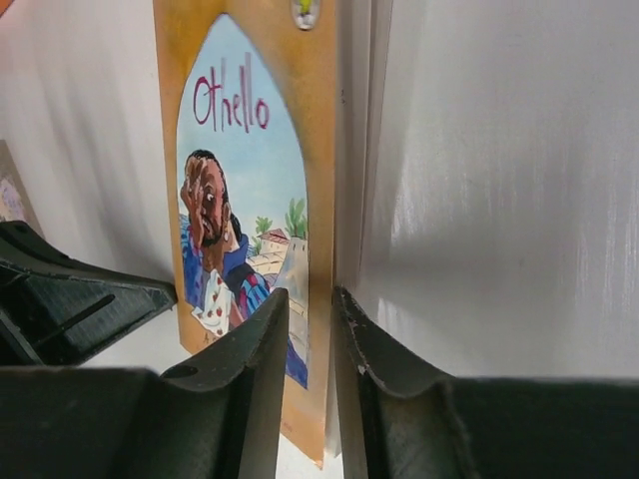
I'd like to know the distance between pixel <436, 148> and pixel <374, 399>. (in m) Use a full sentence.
Going straight from pixel <436, 148> to pixel <374, 399> covers 0.097 m.

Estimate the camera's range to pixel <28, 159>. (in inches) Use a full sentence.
The depth of pixel <28, 159> is 14.3 in.

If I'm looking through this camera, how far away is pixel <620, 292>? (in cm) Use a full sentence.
Seen from the camera, pixel <620, 292> lies at a depth of 10.0 cm.

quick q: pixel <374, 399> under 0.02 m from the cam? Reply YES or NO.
NO

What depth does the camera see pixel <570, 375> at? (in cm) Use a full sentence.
The camera is separated from pixel <570, 375> by 11.3 cm.

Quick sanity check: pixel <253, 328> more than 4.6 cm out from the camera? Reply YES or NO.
YES

